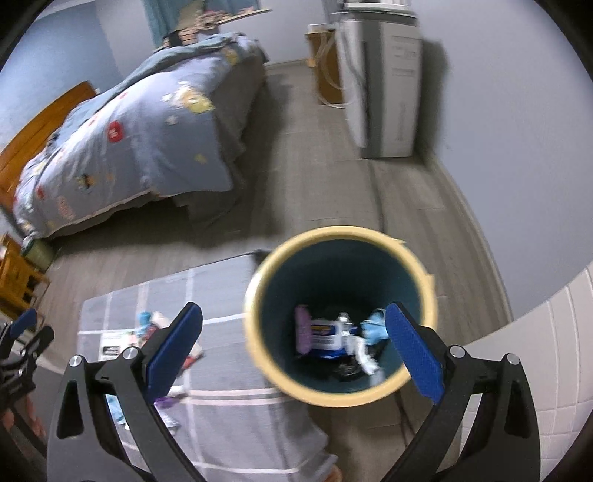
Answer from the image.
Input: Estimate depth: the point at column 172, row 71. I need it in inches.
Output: 19.5 inches
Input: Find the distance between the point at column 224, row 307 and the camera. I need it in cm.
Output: 34.2 centimetres
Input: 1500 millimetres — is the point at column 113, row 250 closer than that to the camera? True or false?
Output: true
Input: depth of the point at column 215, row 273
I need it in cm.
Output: 38.1 centimetres
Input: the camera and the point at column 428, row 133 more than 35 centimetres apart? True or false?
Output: true
